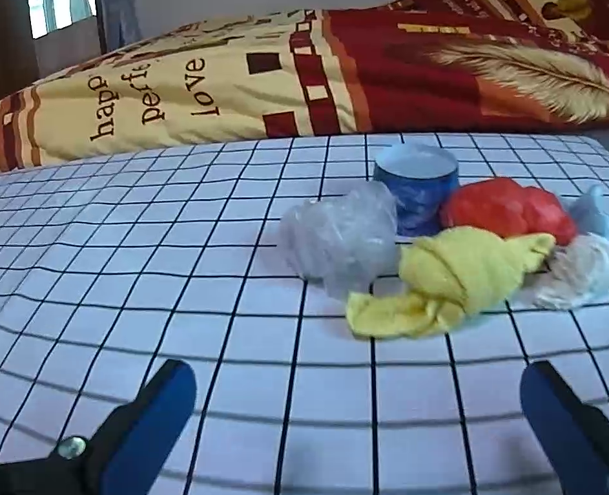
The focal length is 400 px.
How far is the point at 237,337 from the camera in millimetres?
244

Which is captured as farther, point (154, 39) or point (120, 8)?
point (120, 8)

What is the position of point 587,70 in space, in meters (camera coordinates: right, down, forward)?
(0.446, -0.293, 0.467)

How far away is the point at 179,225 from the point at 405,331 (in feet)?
0.773

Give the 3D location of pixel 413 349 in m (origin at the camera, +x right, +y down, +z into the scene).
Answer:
(0.063, 0.060, 0.219)

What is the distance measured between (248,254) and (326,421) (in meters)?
0.159

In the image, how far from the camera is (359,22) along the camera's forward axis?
84.4cm

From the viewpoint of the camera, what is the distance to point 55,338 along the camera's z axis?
0.250 m

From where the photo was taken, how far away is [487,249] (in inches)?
8.25

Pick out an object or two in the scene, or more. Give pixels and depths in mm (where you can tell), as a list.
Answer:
- yellow rag (450, 280): 205 mm
- blue cup (418, 189): 284 mm
- red bag (508, 212): 224 mm
- pale blue scrap (595, 212): 244 mm
- clear crumpled bag (340, 238)
- white wad (586, 270): 208 mm

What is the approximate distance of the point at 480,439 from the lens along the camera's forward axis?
16.5 cm

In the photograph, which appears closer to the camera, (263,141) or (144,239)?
(144,239)

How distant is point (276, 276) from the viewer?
0.287 m

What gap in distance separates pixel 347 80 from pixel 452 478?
0.479 m

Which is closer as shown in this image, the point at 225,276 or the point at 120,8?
the point at 225,276

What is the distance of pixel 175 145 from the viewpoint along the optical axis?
54.0 centimetres

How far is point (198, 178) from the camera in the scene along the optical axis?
433 millimetres

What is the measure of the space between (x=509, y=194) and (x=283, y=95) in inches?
14.24
